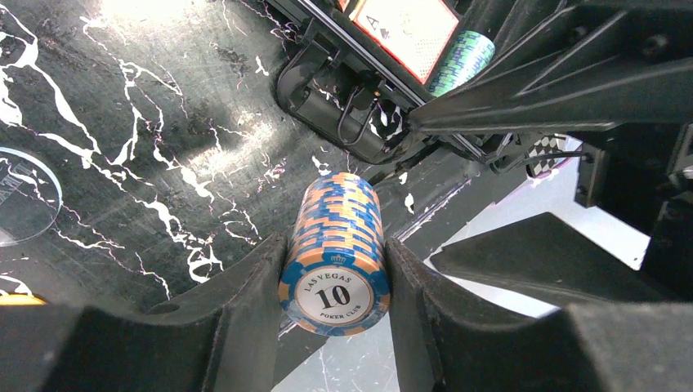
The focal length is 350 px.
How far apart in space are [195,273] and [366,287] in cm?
22.4

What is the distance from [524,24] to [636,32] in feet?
0.97

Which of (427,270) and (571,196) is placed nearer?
(427,270)

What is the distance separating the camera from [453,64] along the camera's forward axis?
31.8cm

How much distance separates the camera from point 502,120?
0.410ft

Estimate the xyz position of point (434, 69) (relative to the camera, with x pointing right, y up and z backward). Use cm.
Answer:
(8.6, 11.8, -32.0)

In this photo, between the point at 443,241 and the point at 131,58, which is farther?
the point at 443,241

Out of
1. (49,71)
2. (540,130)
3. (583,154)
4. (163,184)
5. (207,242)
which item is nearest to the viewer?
(540,130)

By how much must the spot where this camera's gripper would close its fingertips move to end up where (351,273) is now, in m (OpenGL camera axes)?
(0.006, -0.007, 0.031)

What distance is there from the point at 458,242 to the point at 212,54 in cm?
21.2

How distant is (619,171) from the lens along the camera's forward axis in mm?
170

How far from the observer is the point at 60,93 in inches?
8.65

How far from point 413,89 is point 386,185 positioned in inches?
4.41

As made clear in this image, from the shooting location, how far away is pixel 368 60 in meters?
0.26

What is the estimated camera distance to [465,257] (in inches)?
7.27

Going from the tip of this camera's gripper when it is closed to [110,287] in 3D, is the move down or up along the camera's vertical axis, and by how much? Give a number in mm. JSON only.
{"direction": "down", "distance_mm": 51}

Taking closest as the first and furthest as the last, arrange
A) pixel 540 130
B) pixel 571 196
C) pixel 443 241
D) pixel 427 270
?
pixel 427 270
pixel 540 130
pixel 443 241
pixel 571 196

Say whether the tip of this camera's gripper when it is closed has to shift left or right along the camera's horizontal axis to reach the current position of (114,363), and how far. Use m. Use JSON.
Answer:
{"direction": "left", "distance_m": 0.024}

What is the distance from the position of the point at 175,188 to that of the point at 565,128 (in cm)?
25.4

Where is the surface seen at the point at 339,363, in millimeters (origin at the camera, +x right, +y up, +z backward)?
(-1, -193, -416)

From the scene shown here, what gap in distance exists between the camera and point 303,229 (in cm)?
13.6

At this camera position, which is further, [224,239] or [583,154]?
[224,239]

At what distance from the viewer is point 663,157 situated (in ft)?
0.45

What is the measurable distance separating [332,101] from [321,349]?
26.9cm

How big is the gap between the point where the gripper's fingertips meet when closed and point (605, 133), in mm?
127

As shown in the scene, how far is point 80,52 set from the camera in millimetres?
218

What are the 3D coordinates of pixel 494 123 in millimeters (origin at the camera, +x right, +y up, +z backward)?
(55, 27, -127)
